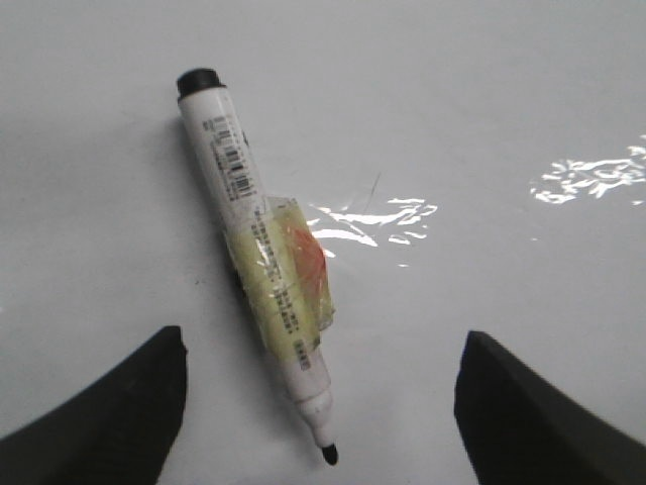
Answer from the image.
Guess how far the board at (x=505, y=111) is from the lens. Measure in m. around 0.195 m
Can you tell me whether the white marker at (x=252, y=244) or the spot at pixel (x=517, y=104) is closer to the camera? the white marker at (x=252, y=244)
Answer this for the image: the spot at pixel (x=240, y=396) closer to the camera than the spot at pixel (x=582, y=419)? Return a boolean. false
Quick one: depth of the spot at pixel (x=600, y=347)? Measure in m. around 0.208 m
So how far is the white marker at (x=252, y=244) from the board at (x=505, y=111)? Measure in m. around 0.113 m
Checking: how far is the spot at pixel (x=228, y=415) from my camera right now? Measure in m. around 0.178 m
